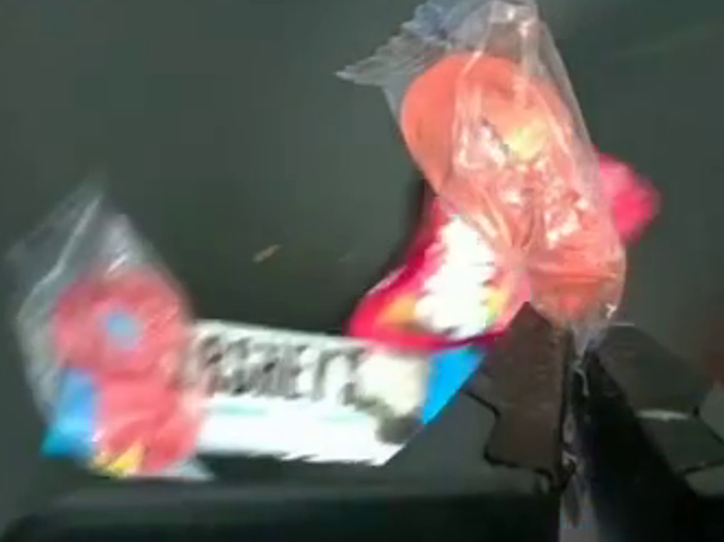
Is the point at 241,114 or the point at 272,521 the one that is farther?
the point at 241,114

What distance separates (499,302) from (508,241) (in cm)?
7.9

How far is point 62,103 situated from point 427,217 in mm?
92

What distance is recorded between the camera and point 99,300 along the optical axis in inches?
7.03

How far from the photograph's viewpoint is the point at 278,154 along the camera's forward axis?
0.621ft

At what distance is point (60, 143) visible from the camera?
18.2cm

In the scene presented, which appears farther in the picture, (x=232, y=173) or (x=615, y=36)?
(x=615, y=36)

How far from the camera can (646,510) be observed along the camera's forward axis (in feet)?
0.217

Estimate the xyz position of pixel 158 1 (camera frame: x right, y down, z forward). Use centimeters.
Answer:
(-5.1, -6.9, 18.8)

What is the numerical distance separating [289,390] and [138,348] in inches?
1.39

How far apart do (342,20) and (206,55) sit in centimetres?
3.7

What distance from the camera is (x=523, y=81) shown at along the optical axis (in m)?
0.112

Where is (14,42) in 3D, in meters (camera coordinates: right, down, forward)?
(-0.081, -0.054, 0.182)

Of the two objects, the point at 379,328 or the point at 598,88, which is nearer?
the point at 379,328

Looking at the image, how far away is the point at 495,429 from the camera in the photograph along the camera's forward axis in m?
0.066

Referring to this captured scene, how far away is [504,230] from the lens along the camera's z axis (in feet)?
0.358

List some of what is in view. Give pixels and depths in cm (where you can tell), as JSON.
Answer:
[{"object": "red packet", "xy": [431, 298], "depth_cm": 18.6}, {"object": "blue-and-white bar", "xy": [287, 383], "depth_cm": 17.9}, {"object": "clear-wrapped orange-red candy", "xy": [506, 158]}]

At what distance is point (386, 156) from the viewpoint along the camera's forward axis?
0.635 feet
